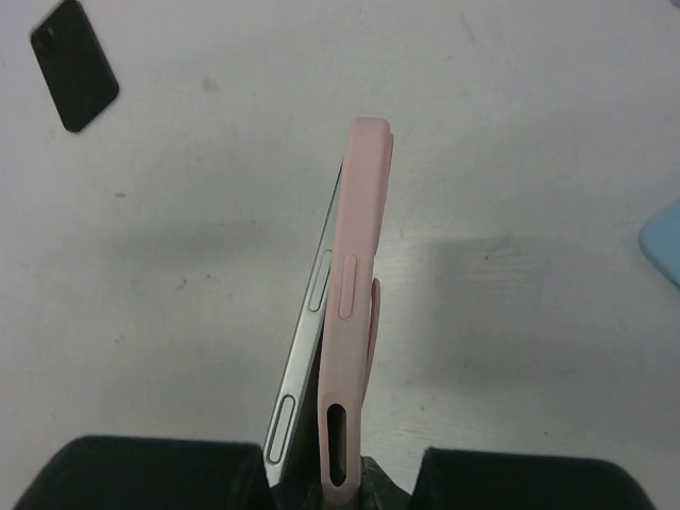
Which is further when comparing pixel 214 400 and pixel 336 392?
pixel 214 400

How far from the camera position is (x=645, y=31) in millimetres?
223

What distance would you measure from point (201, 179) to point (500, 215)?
22.7cm

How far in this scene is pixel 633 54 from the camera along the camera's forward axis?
225 mm

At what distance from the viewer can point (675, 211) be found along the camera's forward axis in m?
0.22

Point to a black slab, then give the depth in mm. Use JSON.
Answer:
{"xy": [74, 64], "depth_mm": 382}

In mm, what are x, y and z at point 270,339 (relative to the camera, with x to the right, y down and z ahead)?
(-51, 64, 314)

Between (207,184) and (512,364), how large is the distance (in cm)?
25.6

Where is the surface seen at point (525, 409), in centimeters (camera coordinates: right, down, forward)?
(11.3, 9.4, 24.9)

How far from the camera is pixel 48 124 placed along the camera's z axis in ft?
1.32

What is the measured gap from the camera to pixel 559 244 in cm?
24.1

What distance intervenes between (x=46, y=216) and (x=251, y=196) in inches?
9.38

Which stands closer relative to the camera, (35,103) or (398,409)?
(398,409)

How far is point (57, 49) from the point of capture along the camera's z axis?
0.39 meters

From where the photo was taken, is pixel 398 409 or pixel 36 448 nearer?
pixel 398 409

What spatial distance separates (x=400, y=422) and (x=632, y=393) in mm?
136

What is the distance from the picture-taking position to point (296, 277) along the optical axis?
30.5 cm

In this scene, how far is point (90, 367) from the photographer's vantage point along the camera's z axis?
0.39m
